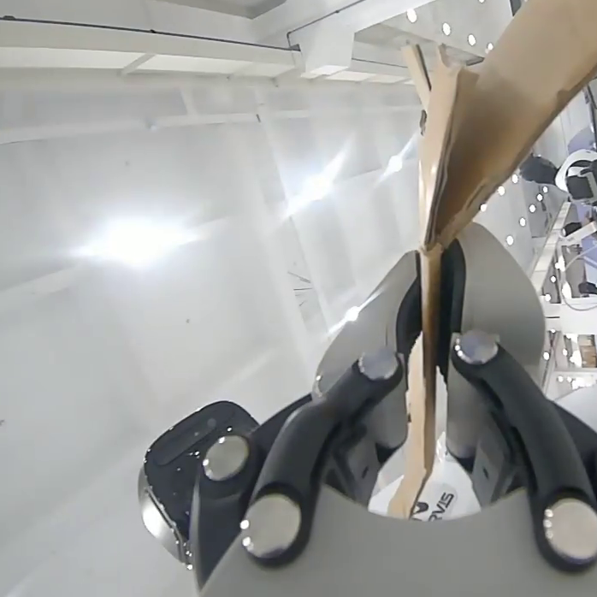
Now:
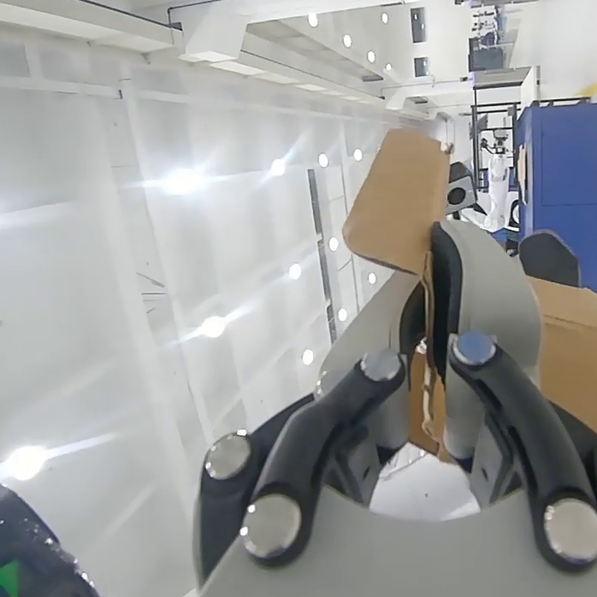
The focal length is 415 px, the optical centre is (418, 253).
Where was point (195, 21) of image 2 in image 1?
[310, 40]
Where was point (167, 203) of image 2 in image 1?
[306, 208]
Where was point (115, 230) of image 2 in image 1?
[264, 235]
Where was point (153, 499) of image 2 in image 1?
hidden
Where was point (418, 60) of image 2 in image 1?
hidden
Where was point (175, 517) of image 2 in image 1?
hidden
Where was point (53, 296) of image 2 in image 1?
[224, 295]
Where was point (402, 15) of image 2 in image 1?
out of view
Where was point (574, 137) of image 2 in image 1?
out of view
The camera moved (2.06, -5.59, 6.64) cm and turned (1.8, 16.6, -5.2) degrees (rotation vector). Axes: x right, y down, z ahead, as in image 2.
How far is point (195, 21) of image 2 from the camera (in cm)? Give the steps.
In image 1: (310, 40)
Lens distortion: too large to triangulate
Depth by eye ≈ 430.5 cm
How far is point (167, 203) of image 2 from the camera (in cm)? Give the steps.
In image 1: (306, 208)
Lens distortion: too large to triangulate
Depth by eye ≈ 426.8 cm
